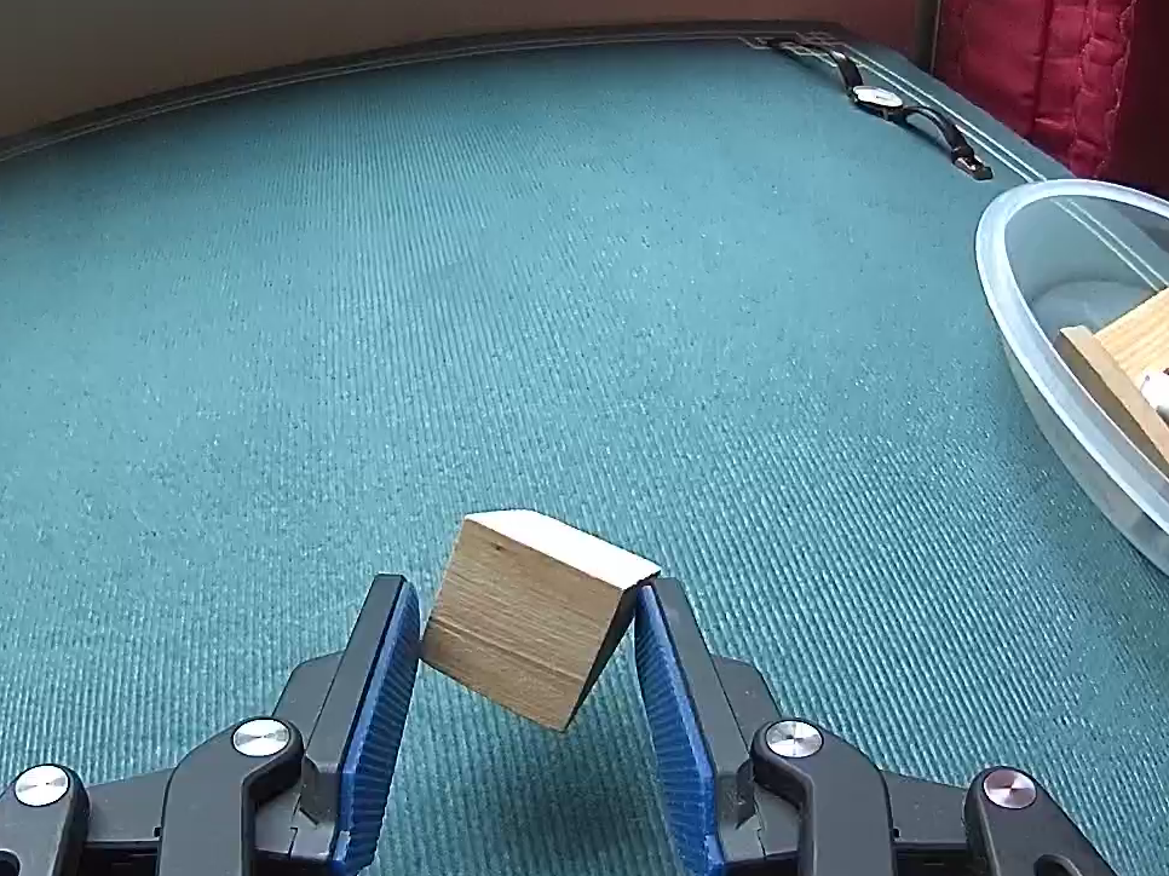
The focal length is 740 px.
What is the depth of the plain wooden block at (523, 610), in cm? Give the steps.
Physical size ≈ 3.1 cm
Edges: (443, 572), (612, 652)
Size in pixels = √((612 − 443)² + (652 − 572)²) = 187 px
Distance from the camera = focal length × physical size / size in pixels = 740 × 3.1 / 187 = 12.3 cm
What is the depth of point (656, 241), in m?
0.267
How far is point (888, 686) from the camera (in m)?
0.142
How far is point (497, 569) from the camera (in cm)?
11.8
